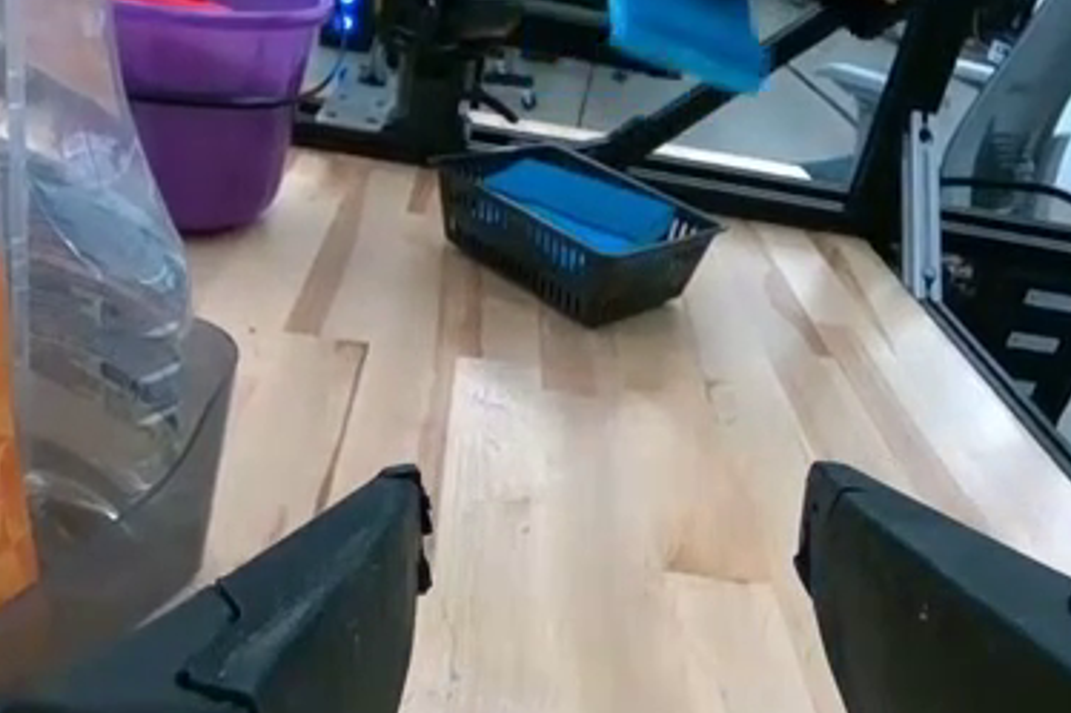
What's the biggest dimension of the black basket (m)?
In real life, the black basket is about 0.166 metres long.

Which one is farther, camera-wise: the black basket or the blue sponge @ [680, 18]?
Of the black basket and the blue sponge @ [680, 18], the more remote from the camera is the black basket.

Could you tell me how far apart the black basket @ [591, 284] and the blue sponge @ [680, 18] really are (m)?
Straight-line distance, the black basket @ [591, 284] to the blue sponge @ [680, 18]: 0.159 metres.

